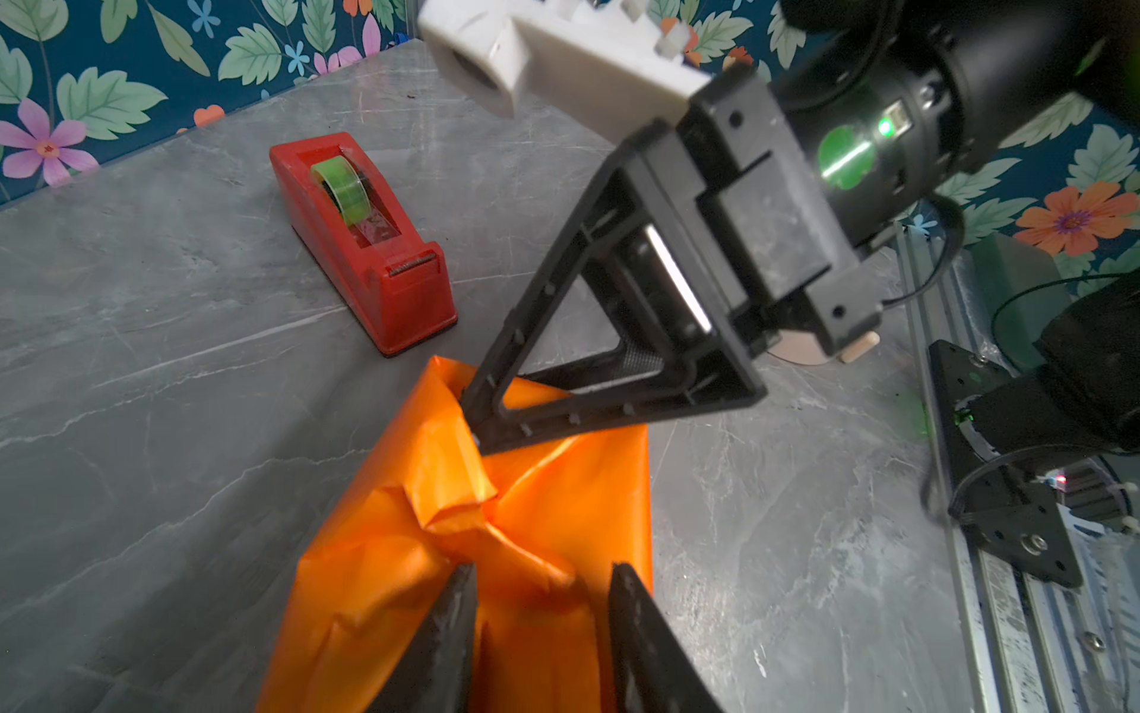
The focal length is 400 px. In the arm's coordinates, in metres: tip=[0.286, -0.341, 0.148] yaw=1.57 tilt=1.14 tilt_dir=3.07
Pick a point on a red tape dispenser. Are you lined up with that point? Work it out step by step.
Red tape dispenser: pixel (386, 271)
Going straight down, the gripper lands at: (543, 592)
Offset right in the image ≈ -0.083 m
Offset up in the image ≈ 0.167 m
Image right, in the arm's axes = (cos(yaw), sin(yaw)) = (cos(1.57), sin(1.57)) = (0.001, 1.000)
Image up, in the arm's axes = (-sin(yaw), cos(yaw)) = (-1.000, 0.001)
Move = offset right × image right + offset up × image up = -0.083 × (0.001, 1.000) + 0.167 × (-1.000, 0.001) = (-0.167, -0.083) m
Goal = tip + move = (0.286, -0.341) + (-0.167, -0.083) = (0.119, -0.424) m
Length of the move = √((-0.167)² + (-0.083)²) = 0.186 m
Lined up (within 0.02 m)? 0.186 ≥ 0.02, so no
